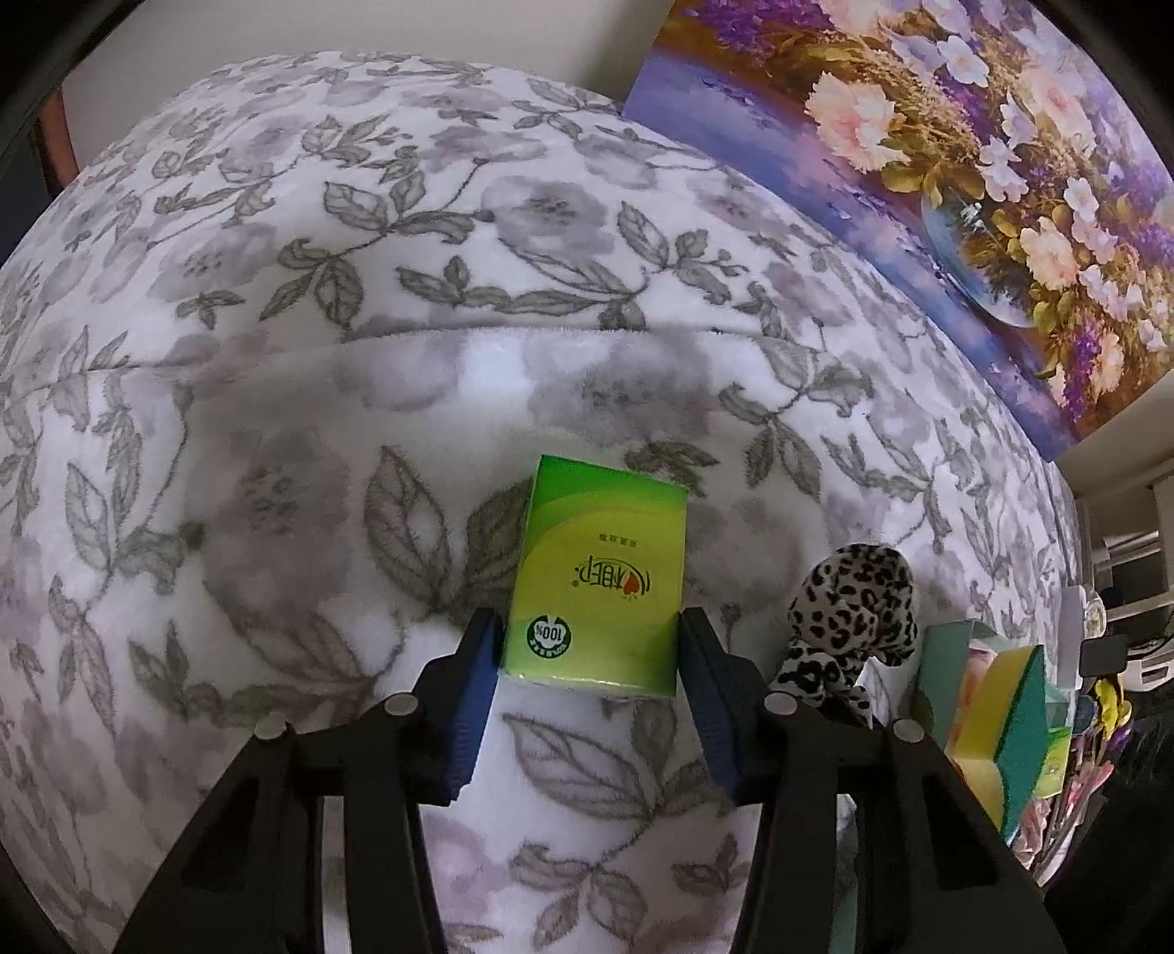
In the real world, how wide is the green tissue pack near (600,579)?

Close to 4.6 centimetres.

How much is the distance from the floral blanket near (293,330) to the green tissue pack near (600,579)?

Best guess: 14.5 centimetres.

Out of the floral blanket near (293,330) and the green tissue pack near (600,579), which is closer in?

The green tissue pack is the nearer one.

